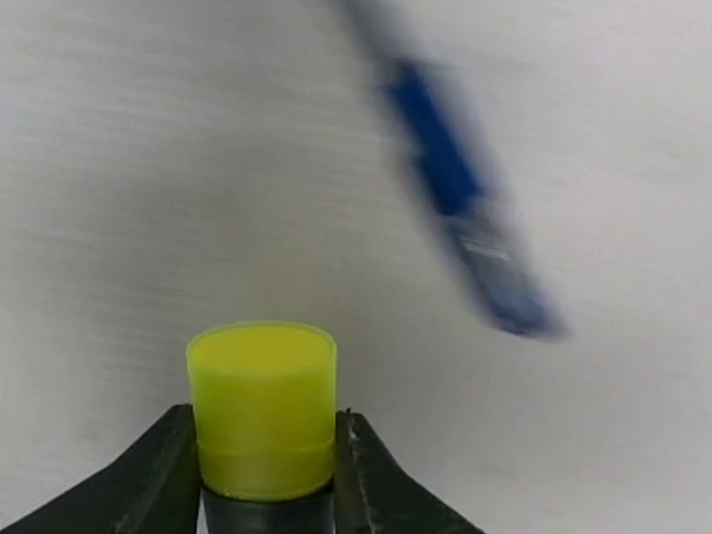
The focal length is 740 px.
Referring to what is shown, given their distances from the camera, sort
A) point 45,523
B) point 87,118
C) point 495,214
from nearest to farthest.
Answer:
point 45,523 → point 87,118 → point 495,214

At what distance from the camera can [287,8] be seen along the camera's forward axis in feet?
0.443

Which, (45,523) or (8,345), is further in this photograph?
(8,345)

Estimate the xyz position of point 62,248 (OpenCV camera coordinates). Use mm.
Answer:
(-62, -4, 151)

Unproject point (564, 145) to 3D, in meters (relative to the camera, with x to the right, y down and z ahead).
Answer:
(0.042, -0.024, 0.154)

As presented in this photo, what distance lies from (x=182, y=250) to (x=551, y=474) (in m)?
0.117

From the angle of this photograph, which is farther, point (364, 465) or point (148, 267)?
point (148, 267)

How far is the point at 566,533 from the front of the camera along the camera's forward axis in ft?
0.694

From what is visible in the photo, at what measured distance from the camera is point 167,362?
6.61 inches

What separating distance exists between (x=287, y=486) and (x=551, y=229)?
79 mm

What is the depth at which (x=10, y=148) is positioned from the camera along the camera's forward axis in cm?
14.0

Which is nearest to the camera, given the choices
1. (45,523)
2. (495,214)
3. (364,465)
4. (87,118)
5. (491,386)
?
(45,523)

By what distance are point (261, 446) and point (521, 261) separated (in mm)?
73

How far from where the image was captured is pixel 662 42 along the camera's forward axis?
14.7 centimetres

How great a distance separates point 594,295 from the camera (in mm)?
172

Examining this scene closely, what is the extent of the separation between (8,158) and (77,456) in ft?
0.258

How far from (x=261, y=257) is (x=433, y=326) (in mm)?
43

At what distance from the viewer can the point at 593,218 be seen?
0.534 feet

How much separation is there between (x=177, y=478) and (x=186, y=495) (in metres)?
0.011

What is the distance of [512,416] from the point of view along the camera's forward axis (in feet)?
0.615

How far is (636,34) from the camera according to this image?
0.145 m

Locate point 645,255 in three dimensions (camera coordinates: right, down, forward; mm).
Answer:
(64, -2, 169)
